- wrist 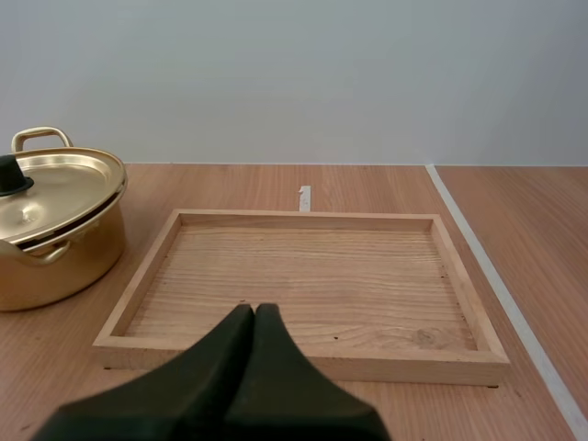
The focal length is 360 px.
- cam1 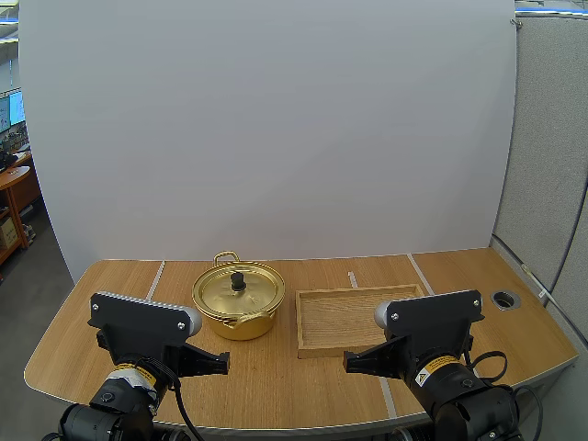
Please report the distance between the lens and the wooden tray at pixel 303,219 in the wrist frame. 13.6 inches
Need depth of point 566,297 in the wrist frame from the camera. 11.3 inches
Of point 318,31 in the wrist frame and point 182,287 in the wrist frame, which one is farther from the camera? point 318,31 in the wrist frame
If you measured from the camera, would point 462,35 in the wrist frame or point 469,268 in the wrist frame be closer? point 469,268 in the wrist frame
